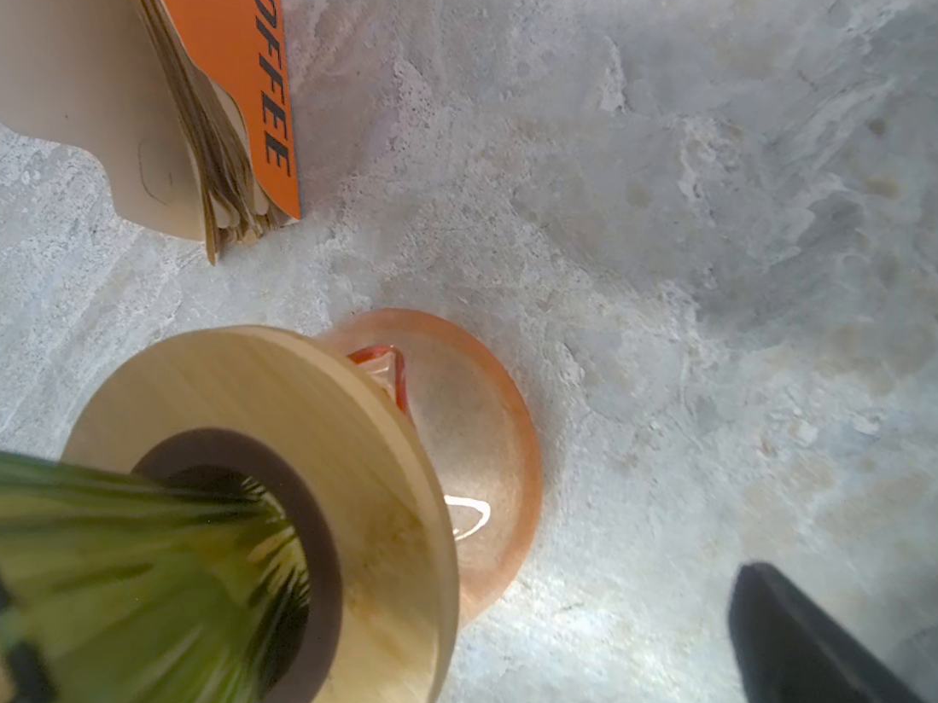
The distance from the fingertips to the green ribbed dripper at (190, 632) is four centimetres.
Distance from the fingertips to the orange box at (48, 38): twenty centimetres.
